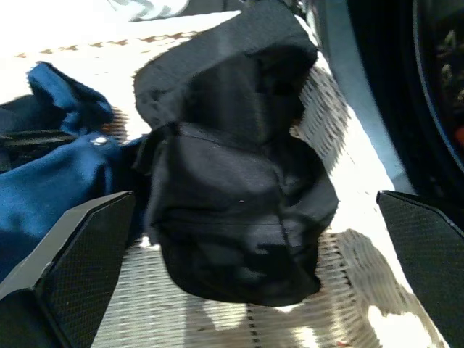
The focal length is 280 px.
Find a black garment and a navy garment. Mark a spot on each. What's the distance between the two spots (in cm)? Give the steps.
Black garment: at (243, 201), depth ≈ 19.9 cm
Navy garment: at (83, 170), depth ≈ 20.0 cm
Difference in the image plane ≈ 11.6 cm
Depth difference = 20.0 - 19.9 = 0.1 cm
Straight-line distance = sqrt(difference in the image plane^2 + depth difference^2) = sqrt(11.6^2 + 0.1^2) = 11.6 cm
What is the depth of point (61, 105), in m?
0.24
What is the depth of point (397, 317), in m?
0.18
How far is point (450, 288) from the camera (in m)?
0.07
